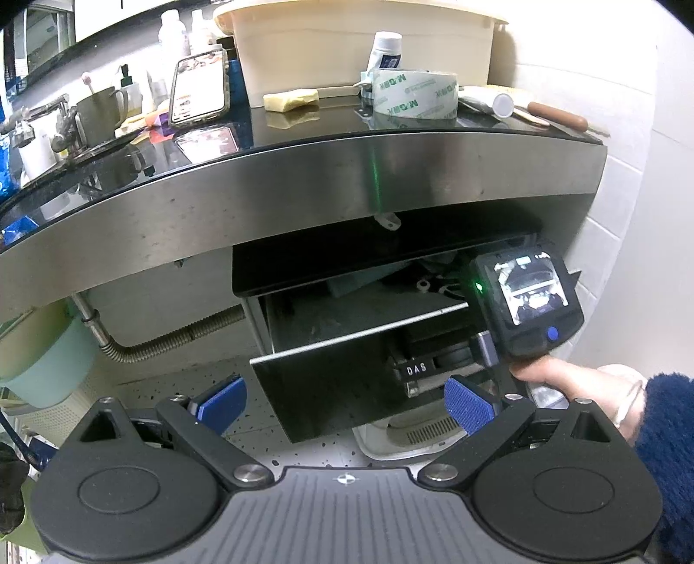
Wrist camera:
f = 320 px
In the actual world, point (x=125, y=206) is how far from the tape roll seen at (x=416, y=98)?
A) 250mm B) 154mm
=> A
How far away does the yellow block seen at (x=290, y=100) sit from the point where this was shot?
A) 293mm B) 181mm C) 112mm
=> A
If I'm looking through this camera, how far away is the small bottle seen at (x=384, y=50)?
A) 459mm B) 728mm C) 289mm
=> C
I'm trying to figure out how much farther back the phone seen at (x=200, y=85) is than the counter seen at (x=303, y=182). Any idea?
A) 203mm B) 101mm
=> B
Find the distance between point (x=433, y=470) and the camera.
A) 28mm B) 61mm
=> B
